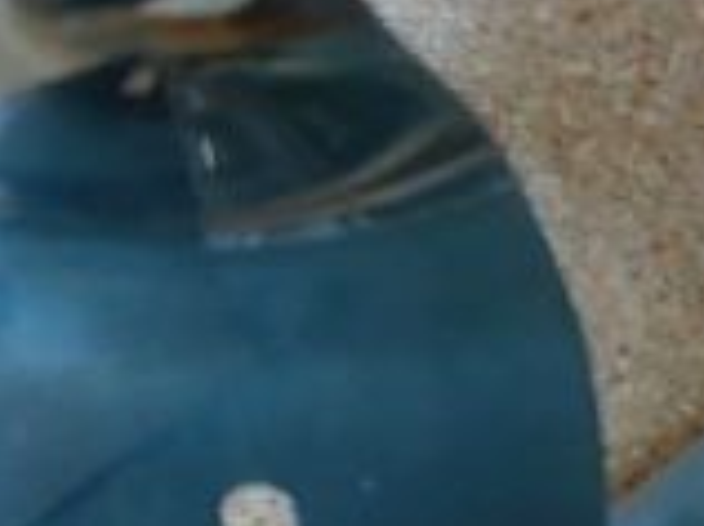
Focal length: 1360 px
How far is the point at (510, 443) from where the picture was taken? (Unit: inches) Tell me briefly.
The point at (510, 443) has a depth from the camera of 3.3 in.
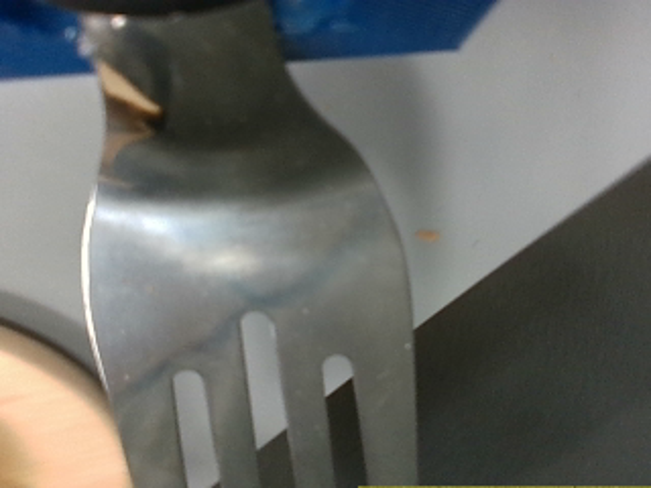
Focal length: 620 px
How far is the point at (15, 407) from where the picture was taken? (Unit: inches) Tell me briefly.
The point at (15, 407) has a depth from the camera of 5.7 in.
